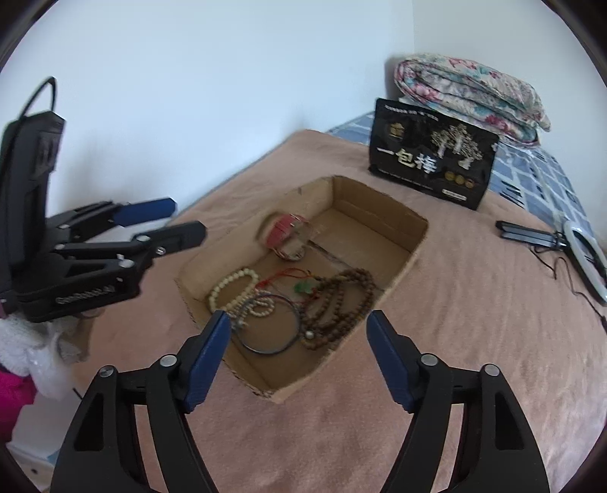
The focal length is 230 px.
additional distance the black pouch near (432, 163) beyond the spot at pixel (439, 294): 0.093 m
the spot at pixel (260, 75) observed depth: 0.392 m
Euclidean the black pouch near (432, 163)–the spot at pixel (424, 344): 0.301 m
